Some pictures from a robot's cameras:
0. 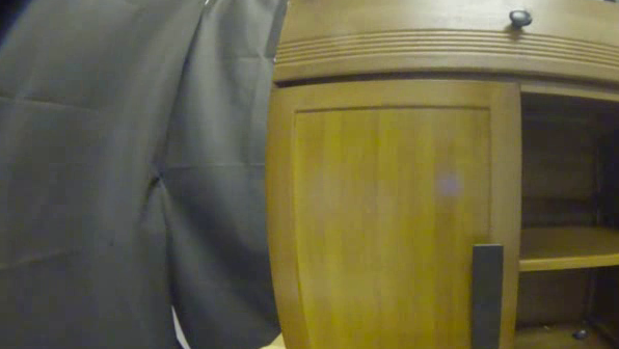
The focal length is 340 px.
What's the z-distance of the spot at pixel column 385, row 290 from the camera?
around 333 mm

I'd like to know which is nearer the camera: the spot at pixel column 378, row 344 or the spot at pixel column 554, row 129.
the spot at pixel column 378, row 344

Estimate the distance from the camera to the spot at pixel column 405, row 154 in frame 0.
around 339 mm

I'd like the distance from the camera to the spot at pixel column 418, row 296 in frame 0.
around 322 mm

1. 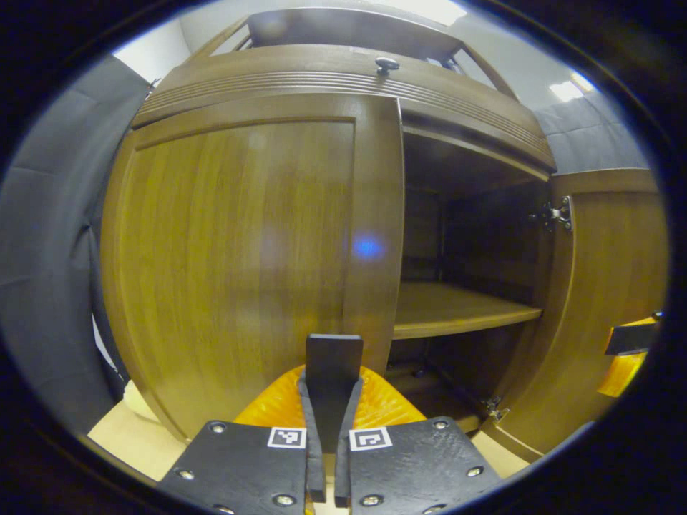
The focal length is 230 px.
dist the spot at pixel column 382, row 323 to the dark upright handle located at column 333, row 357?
around 47 mm

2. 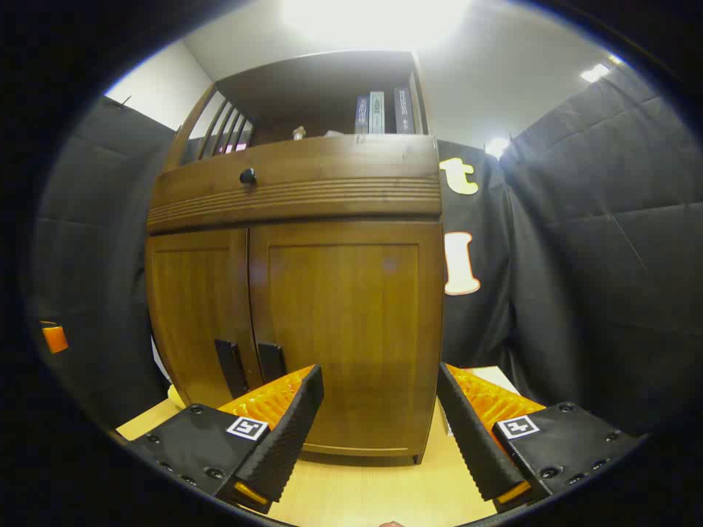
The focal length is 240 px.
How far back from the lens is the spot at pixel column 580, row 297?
around 489 mm

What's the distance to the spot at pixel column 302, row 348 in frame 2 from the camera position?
around 318 mm

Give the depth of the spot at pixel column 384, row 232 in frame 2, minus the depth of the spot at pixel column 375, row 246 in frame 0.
-45 mm

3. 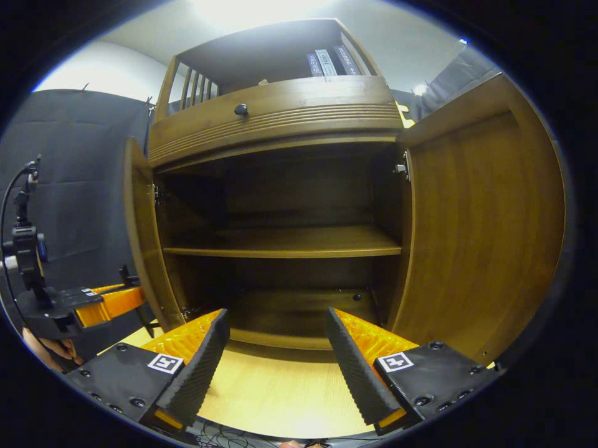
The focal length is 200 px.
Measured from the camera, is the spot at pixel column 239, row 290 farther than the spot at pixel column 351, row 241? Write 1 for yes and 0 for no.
1

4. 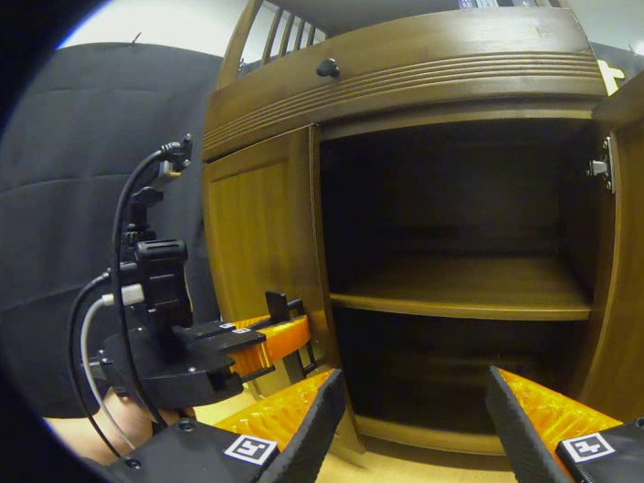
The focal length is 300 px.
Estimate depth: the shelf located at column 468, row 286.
around 336 mm

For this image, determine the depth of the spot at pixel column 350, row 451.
around 450 mm

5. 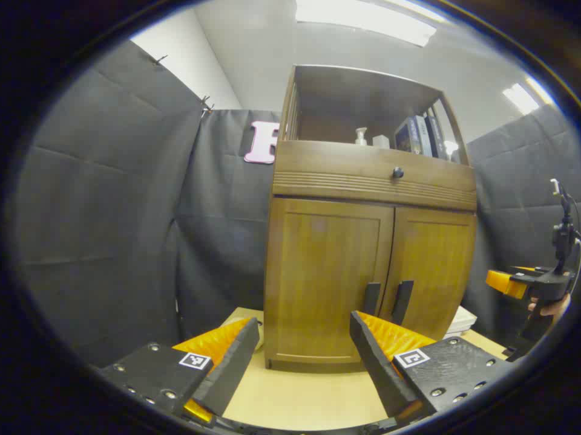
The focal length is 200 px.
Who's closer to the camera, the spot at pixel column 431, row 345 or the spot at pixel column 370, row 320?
the spot at pixel column 431, row 345

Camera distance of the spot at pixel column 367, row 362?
around 77 mm

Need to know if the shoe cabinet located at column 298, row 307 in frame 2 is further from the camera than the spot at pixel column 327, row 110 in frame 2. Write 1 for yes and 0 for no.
0

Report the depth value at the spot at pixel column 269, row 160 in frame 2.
around 306 mm

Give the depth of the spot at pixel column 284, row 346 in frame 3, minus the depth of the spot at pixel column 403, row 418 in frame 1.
363 mm

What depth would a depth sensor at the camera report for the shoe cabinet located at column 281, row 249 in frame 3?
around 400 mm

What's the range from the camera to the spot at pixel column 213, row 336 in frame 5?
around 97 mm

